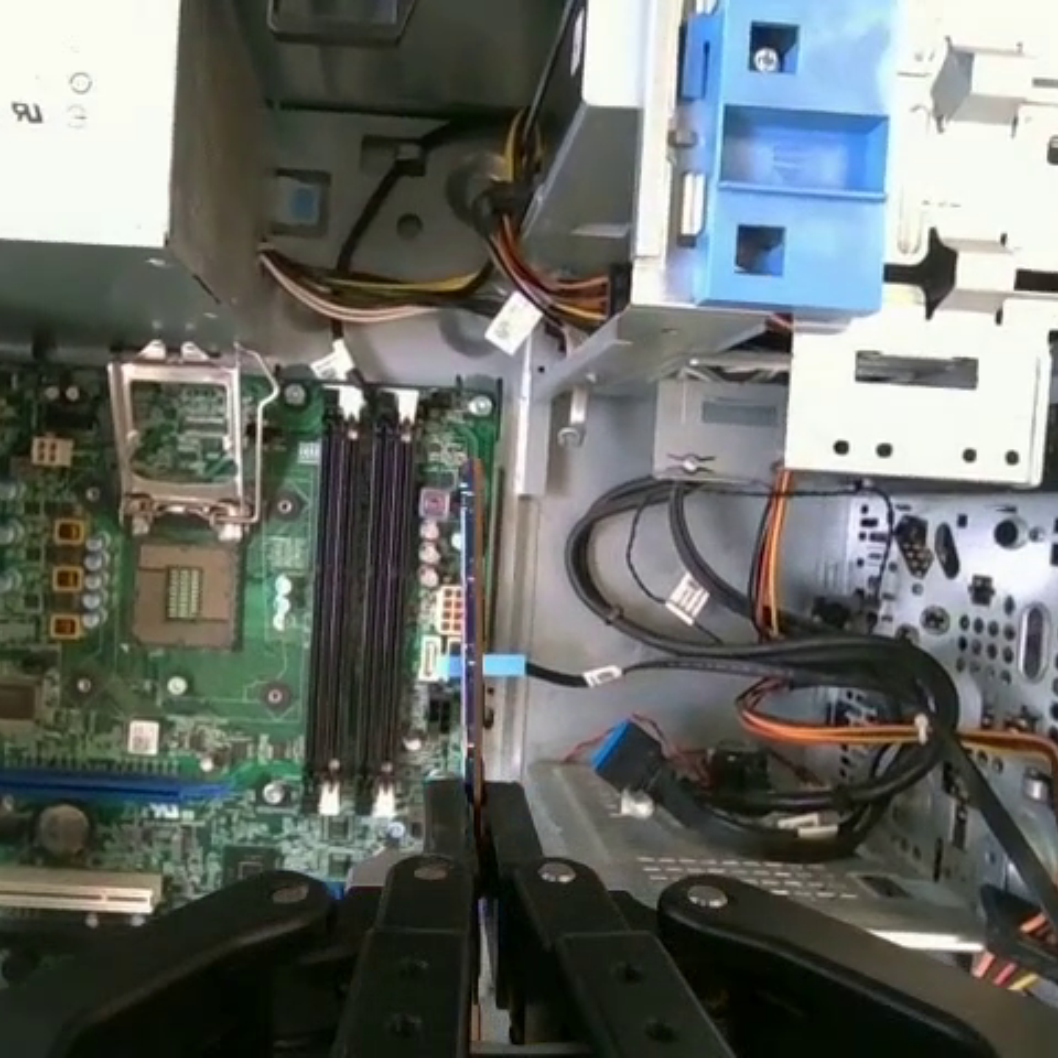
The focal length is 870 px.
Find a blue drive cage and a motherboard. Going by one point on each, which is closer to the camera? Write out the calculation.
Blue drive cage: at (783, 78), depth ≈ 18.7 cm
Motherboard: at (166, 589), depth ≈ 34.2 cm
Comparison: 18.7 < 34.2
Closer: blue drive cage
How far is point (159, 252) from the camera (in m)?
0.201
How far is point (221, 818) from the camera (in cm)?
34.8
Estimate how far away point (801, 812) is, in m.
0.283
